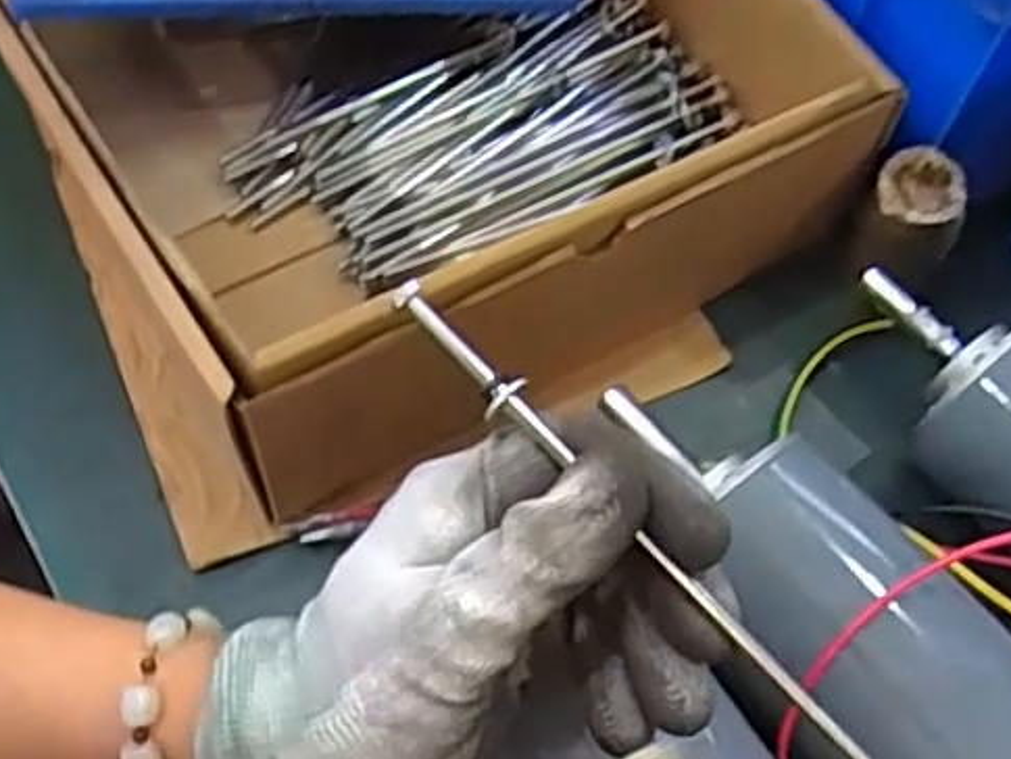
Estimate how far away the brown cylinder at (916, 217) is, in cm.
45.3
